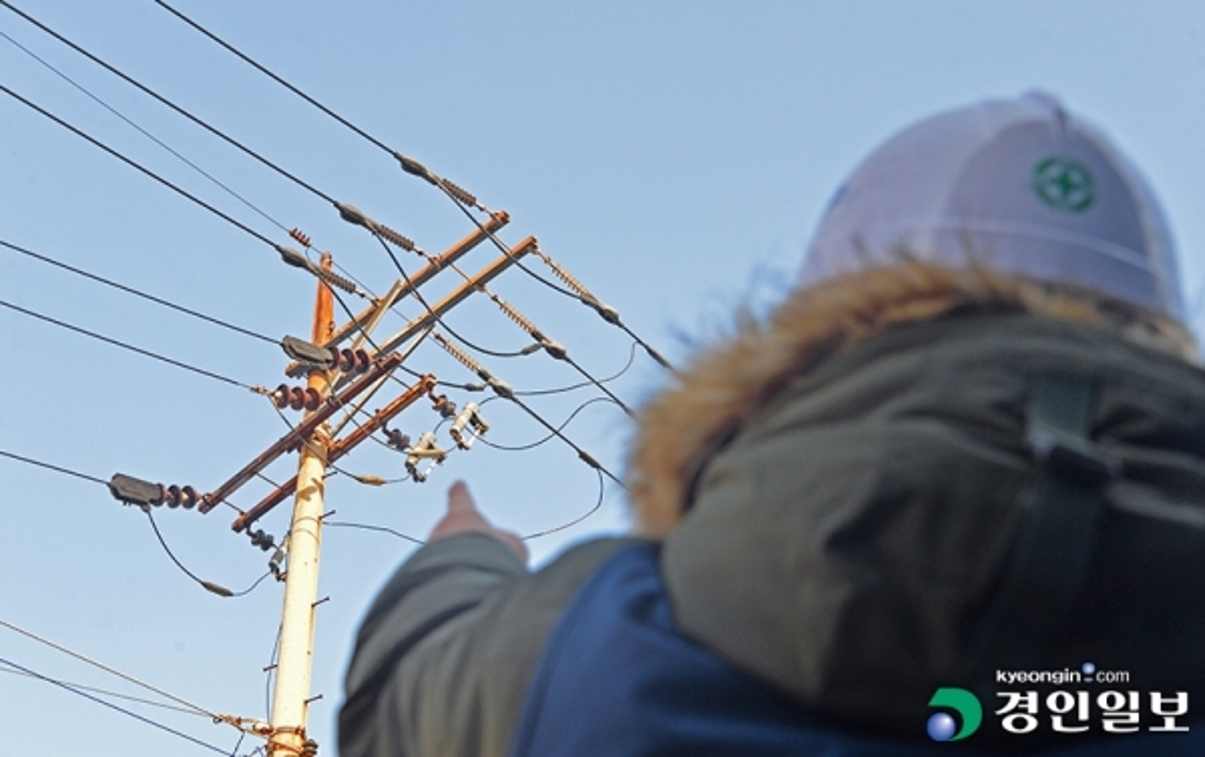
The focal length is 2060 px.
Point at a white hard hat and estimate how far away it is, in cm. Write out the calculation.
Pixel: (1003, 207)
Edges: (838, 191), (1163, 223)
Size in the image = √((1163 - 838)² + (223 - 191)²) = 327 px
Real size ≈ 20.7 cm
Depth = focal length × real size / size in the image = 2060 × 20.7 / 327 = 130.4 cm
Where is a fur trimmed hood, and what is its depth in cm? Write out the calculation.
Pixel: (810, 346)
Edges: (637, 434), (1175, 326)
Size in the image = √((1175 - 637)² + (434 - 326)²) = 549 px
Real size ≈ 33.3 cm
Depth = focal length × real size / size in the image = 2060 × 33.3 / 549 = 125.0 cm
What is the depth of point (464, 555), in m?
1.38
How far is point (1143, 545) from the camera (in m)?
1.12
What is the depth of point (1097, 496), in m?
1.10
